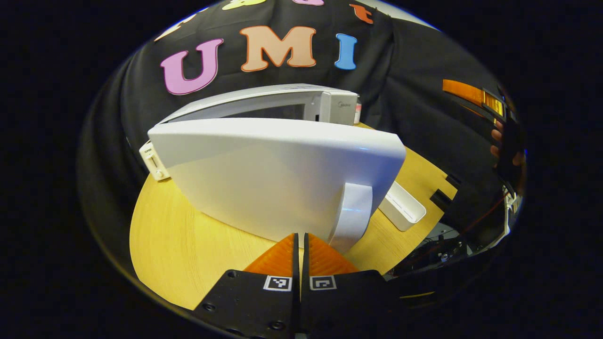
The depth of point [301, 134] is 3.9 inches.
For point [409, 186] versus point [392, 92], closer to the camera is point [409, 186].
Point [200, 251] sits deeper in the scene than point [316, 172], by 3.9 inches.
By my estimate, point [345, 233] is 4.1 inches from the camera.
The distance from the camera to point [287, 273] is 3.0 inches.
